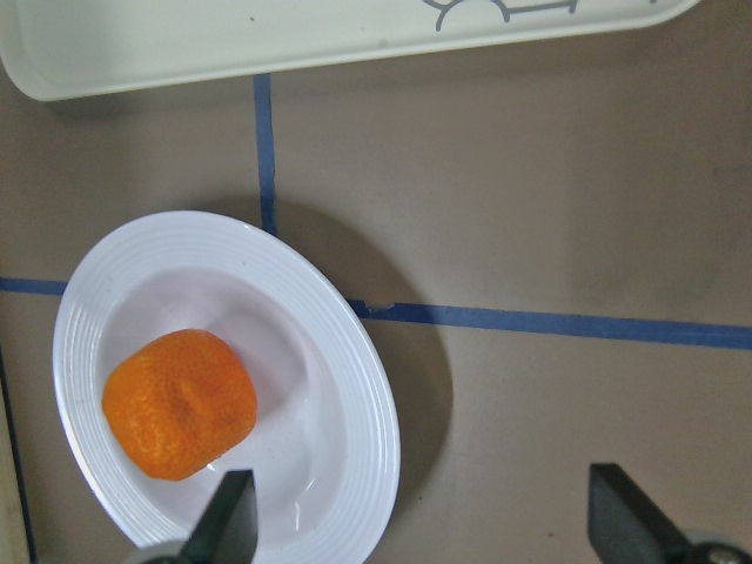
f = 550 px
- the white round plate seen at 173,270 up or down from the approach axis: up
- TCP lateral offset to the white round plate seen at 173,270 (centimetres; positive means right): -12.2
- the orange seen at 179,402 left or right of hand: left
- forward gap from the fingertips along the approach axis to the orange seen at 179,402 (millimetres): 110
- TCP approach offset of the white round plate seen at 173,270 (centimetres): 13.9
